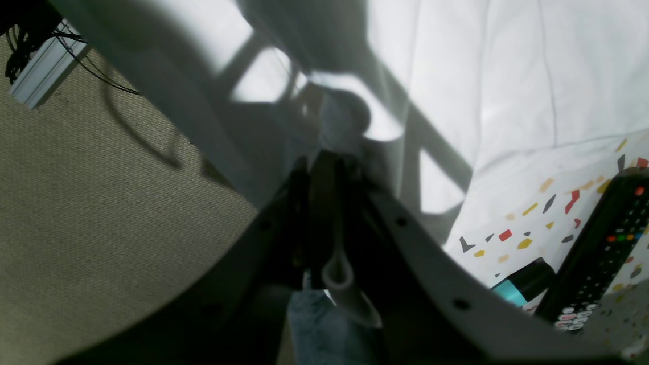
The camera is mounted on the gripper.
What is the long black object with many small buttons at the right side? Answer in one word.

Remote

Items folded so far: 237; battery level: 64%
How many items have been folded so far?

So far, 237 items have been folded.

Could you check if the surface at (235, 9) is closer to the camera than 20 cm? Answer yes or no.

Yes.

i need the depth for the teal marker at (521, 284)
Report lengths in cm. Reply in plain English.

Roughly 24 cm.

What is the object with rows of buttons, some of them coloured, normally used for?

Controlling a TV or similar device

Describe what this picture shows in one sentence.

A dark gripper reaches over white fabric in patches of sunlight, with a remote control and a black and teal object on a speckled surface to the right and a plain grey-brown surface to the left.

What distance separates the black remote control at (604, 247) from the camera, in cm? Reply in plain English.

It's 24 cm away.

